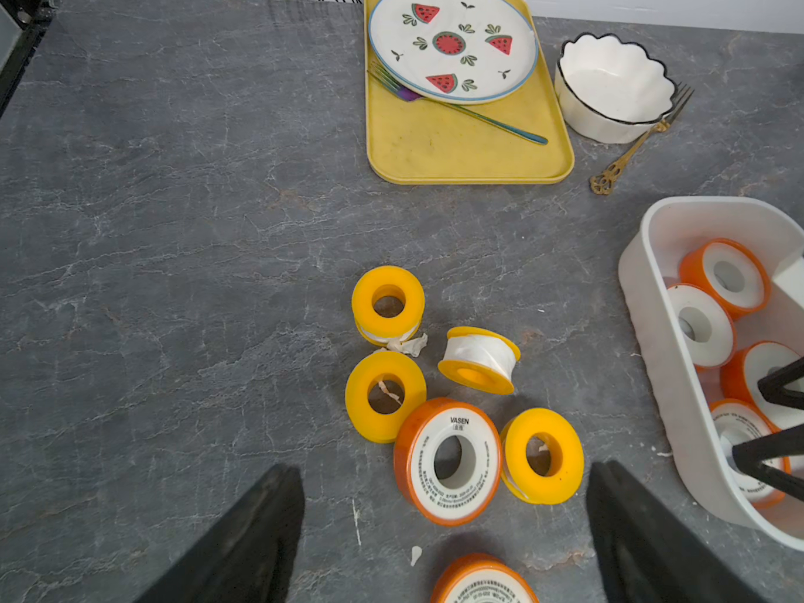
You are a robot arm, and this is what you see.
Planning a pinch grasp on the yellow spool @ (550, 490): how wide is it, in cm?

About 5.9 cm

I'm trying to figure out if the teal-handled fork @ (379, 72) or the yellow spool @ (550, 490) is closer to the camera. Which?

The yellow spool

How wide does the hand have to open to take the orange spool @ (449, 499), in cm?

About 7.4 cm

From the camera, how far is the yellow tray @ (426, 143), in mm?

About 419 mm

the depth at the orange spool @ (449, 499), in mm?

About 253 mm

